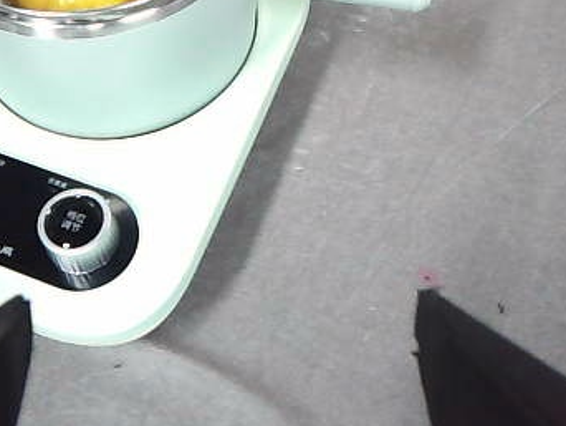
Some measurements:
**Which one is deeper in the image, the steamer located at [126, 67] or pixel [163, 324]?
a) the steamer located at [126, 67]
b) pixel [163, 324]**
b) pixel [163, 324]

**How far is it from pixel [283, 289] over to the steamer located at [126, 67]?
a) 14 centimeters
b) 9 centimeters**
a) 14 centimeters

**Which is further off, pixel [283, 289] or pixel [191, 48]?
a) pixel [283, 289]
b) pixel [191, 48]**
a) pixel [283, 289]

**Which is closest to the camera between pixel [101, 43] and pixel [302, 310]?
a) pixel [302, 310]
b) pixel [101, 43]**
b) pixel [101, 43]

**Could you estimate how far pixel [356, 176] is from the camera?
a) 19 centimeters
b) 42 centimeters**
b) 42 centimeters

**Quick check: how far is pixel [101, 43] from pixel [308, 284]?
a) 67 centimeters
b) 33 centimeters
c) 17 centimeters**
c) 17 centimeters

**What's the 3D distance pixel [191, 48] to pixel [163, 324]?
a) 9 centimeters
b) 23 centimeters
c) 14 centimeters
d) 37 centimeters**
c) 14 centimeters

**Please report the distance between the lens and pixel [308, 284].
a) 39 centimeters
b) 73 centimeters**
a) 39 centimeters

